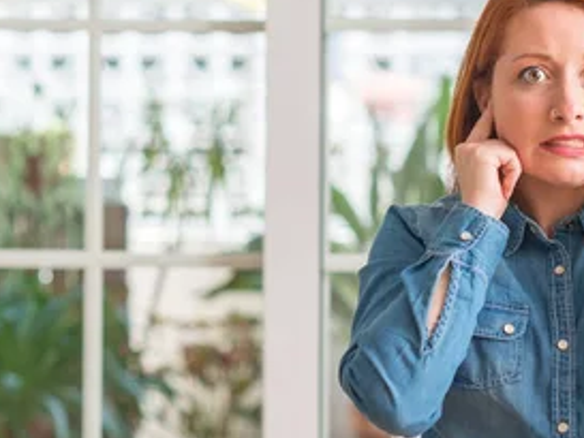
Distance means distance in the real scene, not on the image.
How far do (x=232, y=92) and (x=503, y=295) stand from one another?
1.60m

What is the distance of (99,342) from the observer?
3.34 meters

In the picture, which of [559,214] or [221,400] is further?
[221,400]

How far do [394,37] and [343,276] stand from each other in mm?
438

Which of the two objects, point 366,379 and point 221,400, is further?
point 221,400

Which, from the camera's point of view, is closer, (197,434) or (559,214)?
(559,214)

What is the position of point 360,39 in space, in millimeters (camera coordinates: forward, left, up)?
(3325, -122, 320)

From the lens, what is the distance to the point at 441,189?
335 centimetres

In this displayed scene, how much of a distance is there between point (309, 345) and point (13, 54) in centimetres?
76

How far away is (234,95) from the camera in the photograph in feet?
11.1

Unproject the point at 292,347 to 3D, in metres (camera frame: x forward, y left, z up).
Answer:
(3.27, 0.00, -0.23)

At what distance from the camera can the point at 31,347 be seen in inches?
136

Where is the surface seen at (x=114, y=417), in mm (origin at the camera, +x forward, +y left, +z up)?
(3463, 329, -369)

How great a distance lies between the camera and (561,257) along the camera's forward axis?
1.84m

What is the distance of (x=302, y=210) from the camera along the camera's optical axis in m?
3.27

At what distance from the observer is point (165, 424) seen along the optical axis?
361 centimetres

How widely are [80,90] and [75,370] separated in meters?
0.51

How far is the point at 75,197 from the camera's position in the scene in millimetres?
3390

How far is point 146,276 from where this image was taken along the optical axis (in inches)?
136

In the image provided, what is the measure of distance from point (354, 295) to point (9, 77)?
744mm

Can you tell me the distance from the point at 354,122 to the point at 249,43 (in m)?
0.24
